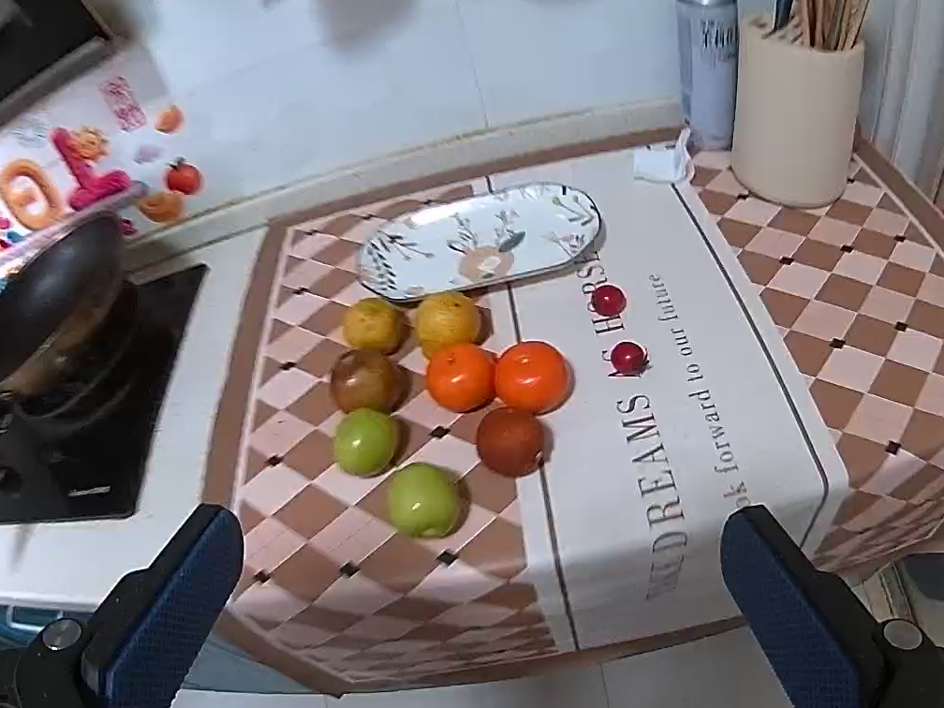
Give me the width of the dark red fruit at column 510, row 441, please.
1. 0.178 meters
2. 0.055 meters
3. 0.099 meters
2

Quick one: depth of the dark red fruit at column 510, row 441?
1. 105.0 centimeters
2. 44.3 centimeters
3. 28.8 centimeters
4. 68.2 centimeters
2

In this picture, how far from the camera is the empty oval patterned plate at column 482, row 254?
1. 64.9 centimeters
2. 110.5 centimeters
1

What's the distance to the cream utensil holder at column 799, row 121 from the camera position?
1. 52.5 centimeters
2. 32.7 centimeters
1

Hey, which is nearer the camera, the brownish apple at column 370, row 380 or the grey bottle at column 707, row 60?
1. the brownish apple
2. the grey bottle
1

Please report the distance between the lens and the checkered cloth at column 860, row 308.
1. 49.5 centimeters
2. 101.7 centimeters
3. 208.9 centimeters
1

